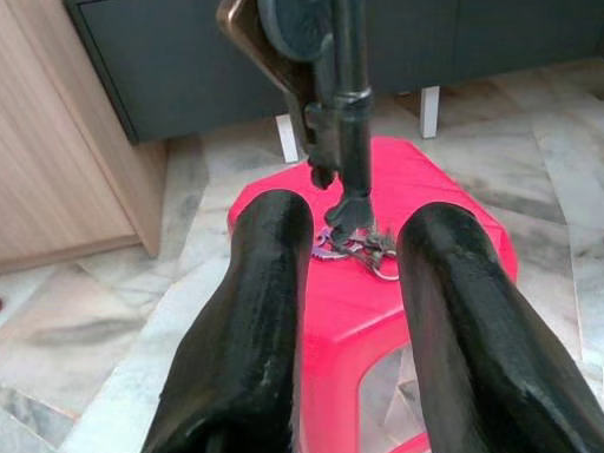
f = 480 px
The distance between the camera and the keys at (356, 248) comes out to 51 cm.
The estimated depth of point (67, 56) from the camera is 87 cm.
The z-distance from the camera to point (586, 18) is 106 cm.
